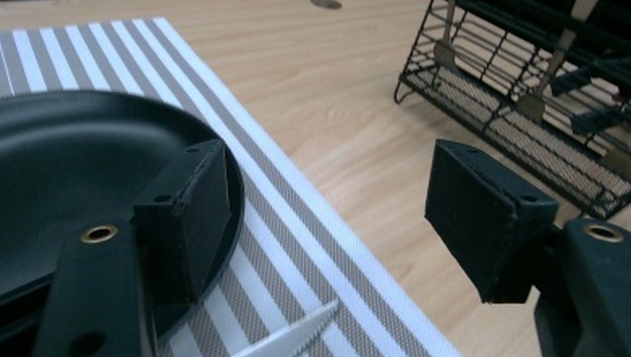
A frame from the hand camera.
Which would the camera see as farther away: point (138, 16) or point (264, 281)?
1: point (138, 16) 2: point (264, 281)
1
What's the 3D distance point (80, 70) to point (138, 16)?
1: 3.4 inches 2: 5.2 inches 3: 7.9 inches 4: 2.2 inches
2
State how much farther from the camera point (392, 139) is than point (91, 191).
1: 0.8 inches 2: 3.9 inches 3: 8.3 inches 4: 1.8 inches
2
